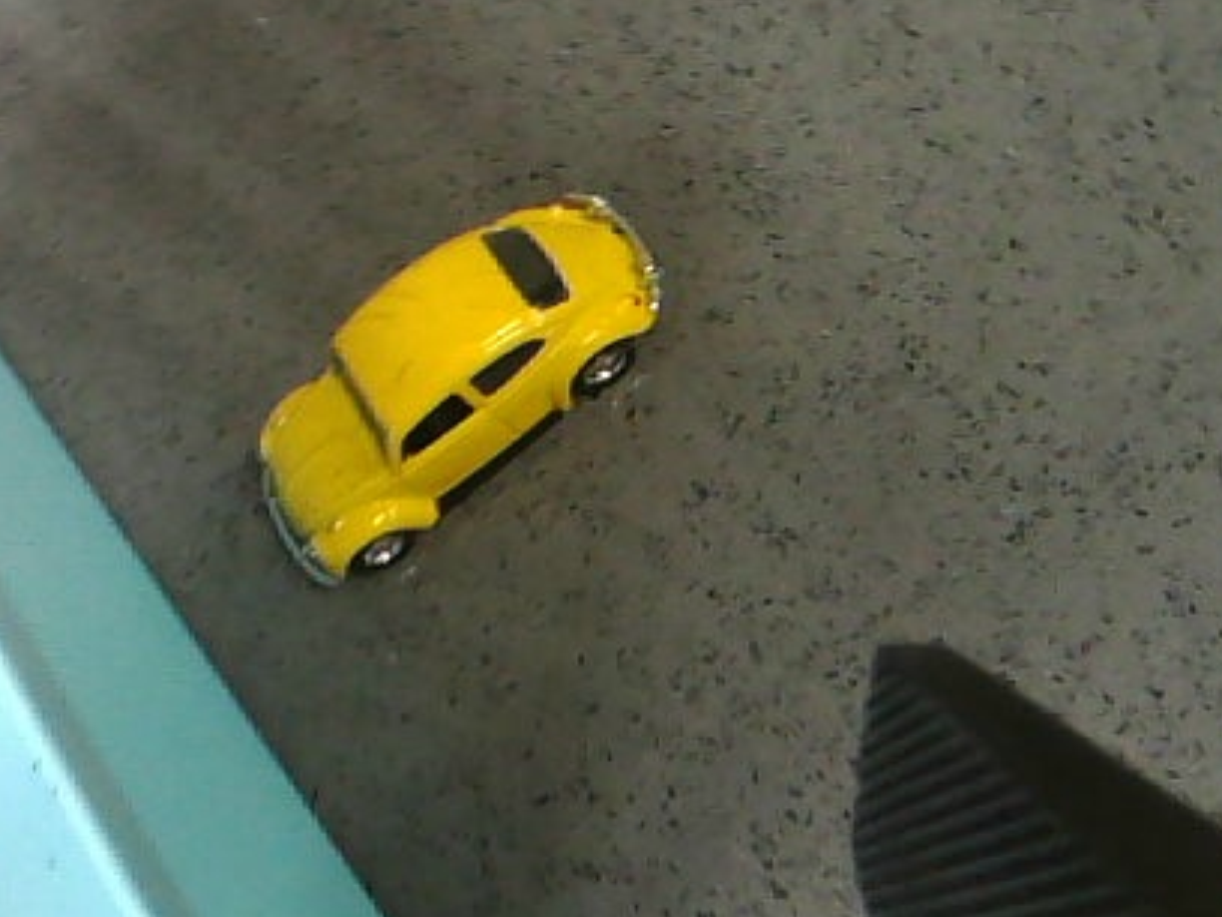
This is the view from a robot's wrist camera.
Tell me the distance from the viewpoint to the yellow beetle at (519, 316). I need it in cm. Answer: Approx. 32.3 centimetres.
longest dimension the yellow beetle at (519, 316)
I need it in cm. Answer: Approx. 11.2 centimetres.
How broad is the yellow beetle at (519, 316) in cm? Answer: Approx. 4.8 centimetres.
